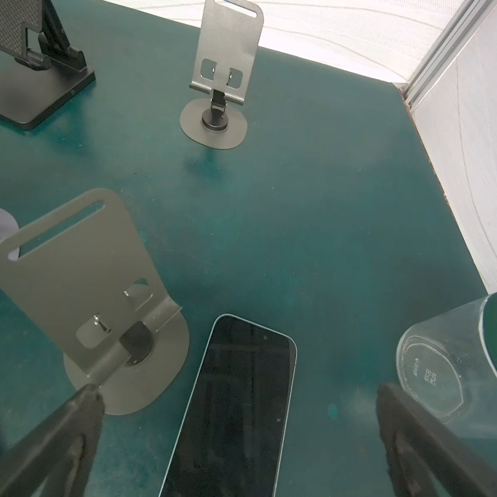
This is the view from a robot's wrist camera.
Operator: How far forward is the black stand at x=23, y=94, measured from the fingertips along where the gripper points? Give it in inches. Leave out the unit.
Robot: 11
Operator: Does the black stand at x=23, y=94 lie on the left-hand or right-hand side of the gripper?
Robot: left
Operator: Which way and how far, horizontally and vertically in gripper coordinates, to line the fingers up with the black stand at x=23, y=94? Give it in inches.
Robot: 9 left and 3 up
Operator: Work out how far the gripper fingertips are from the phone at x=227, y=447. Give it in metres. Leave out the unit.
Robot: 0.13
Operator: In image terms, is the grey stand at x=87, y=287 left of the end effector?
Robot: yes
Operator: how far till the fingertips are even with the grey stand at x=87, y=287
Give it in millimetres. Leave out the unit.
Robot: 51
